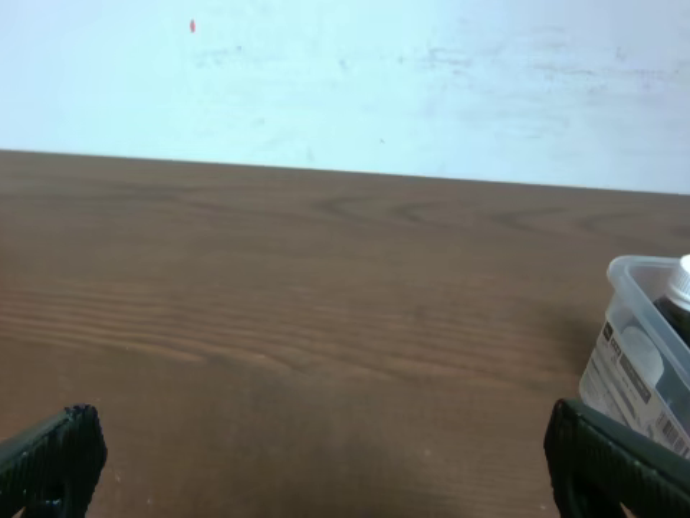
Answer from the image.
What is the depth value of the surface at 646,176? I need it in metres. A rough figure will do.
Roughly 0.61 metres.
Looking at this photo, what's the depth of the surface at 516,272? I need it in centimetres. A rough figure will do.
45 centimetres or so.
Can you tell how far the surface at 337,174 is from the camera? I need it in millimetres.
It's about 607 millimetres away.
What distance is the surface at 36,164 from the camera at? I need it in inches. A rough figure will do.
Approximately 23 inches.
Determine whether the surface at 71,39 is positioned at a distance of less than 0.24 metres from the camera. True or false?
False
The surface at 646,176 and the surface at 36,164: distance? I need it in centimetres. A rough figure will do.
Roughly 78 centimetres in a straight line.
